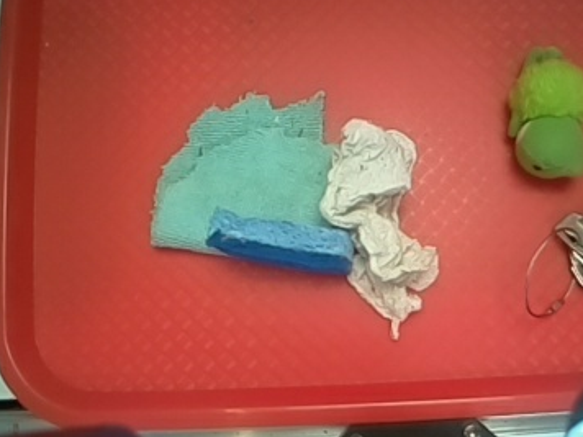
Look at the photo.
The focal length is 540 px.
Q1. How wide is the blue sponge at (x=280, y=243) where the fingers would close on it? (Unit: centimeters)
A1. 2.3 centimeters.

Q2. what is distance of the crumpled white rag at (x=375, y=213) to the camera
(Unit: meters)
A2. 0.275 meters.

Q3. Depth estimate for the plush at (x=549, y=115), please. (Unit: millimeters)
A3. 273 millimeters.

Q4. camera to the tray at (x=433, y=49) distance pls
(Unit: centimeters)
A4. 30.7 centimeters.

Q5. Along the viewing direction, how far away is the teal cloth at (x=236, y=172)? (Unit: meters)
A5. 0.294 meters.

